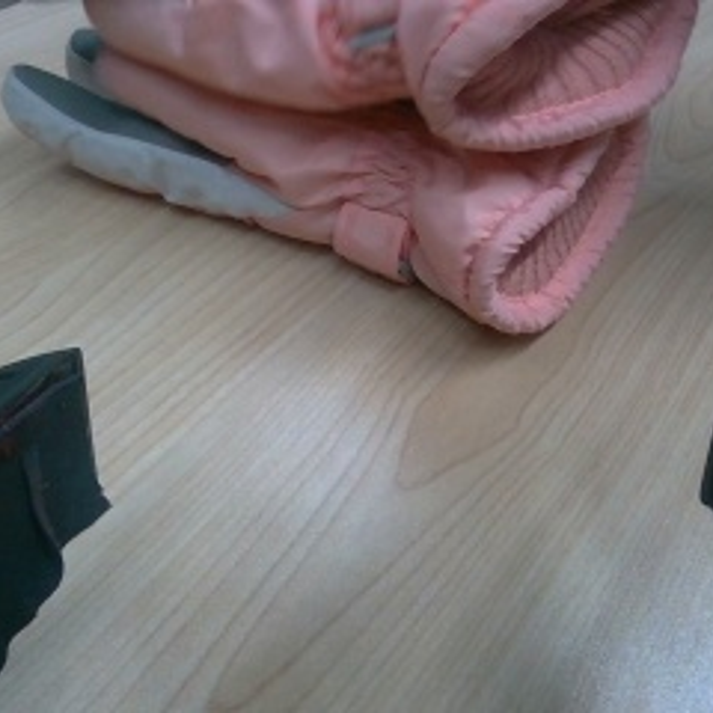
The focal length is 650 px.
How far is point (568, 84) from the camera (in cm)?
15.0
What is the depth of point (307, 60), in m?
0.161
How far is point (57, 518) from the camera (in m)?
0.081
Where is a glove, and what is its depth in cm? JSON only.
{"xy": [524, 72], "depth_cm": 14.7}
